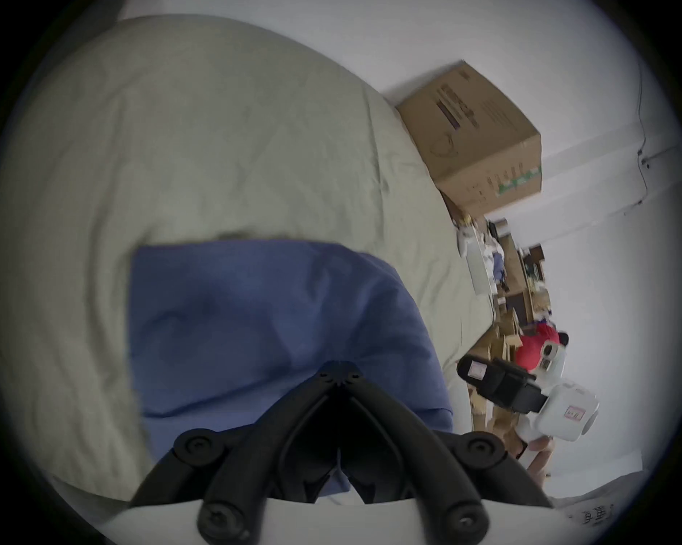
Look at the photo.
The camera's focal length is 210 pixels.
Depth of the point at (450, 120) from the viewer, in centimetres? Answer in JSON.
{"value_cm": 63.4}

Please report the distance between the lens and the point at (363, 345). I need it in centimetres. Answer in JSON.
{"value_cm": 18.8}

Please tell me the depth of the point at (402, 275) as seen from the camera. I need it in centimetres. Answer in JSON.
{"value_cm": 32.7}

